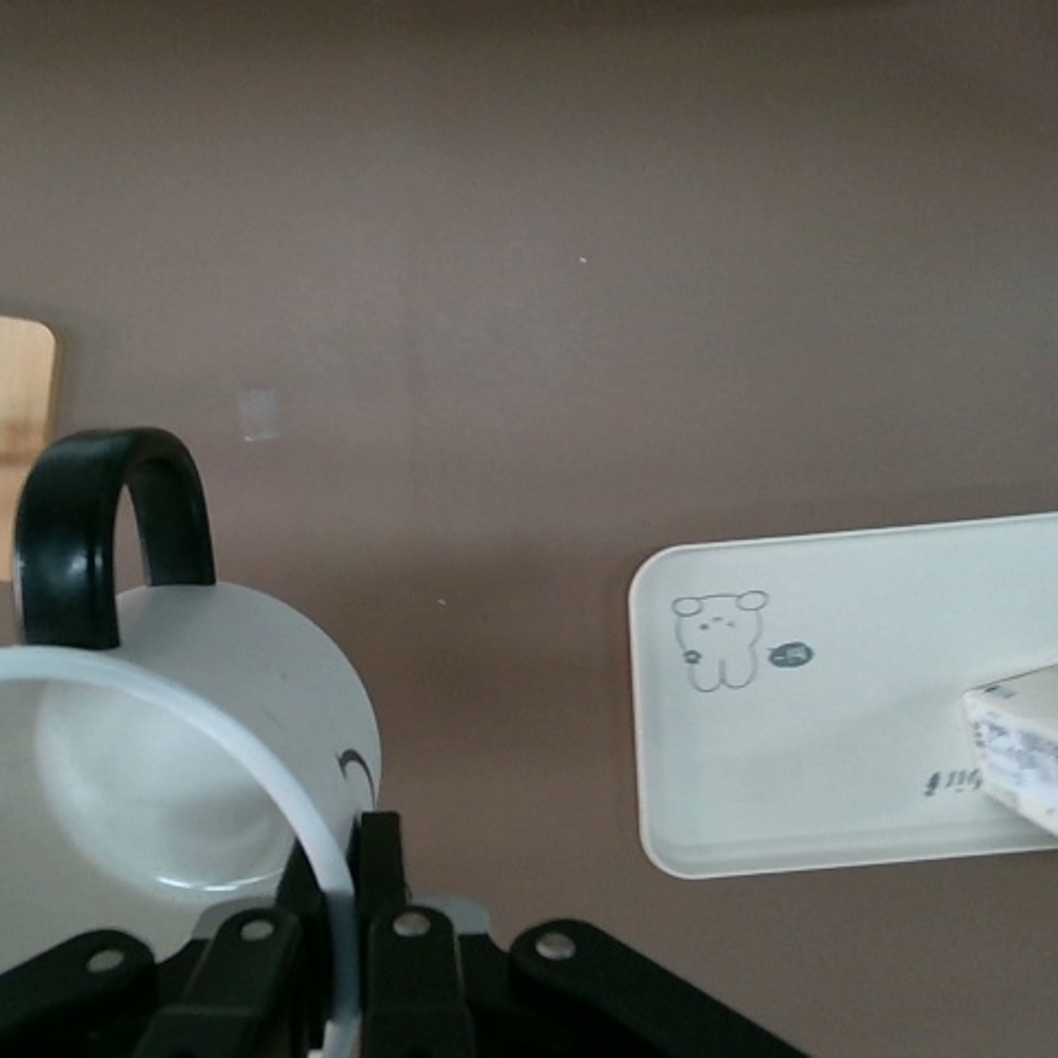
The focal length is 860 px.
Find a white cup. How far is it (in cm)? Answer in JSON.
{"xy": [73, 838], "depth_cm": 19.9}
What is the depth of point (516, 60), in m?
0.50
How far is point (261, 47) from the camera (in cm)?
49.5
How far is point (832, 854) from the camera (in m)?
0.55
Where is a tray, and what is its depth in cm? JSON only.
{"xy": [843, 752], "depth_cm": 54.4}
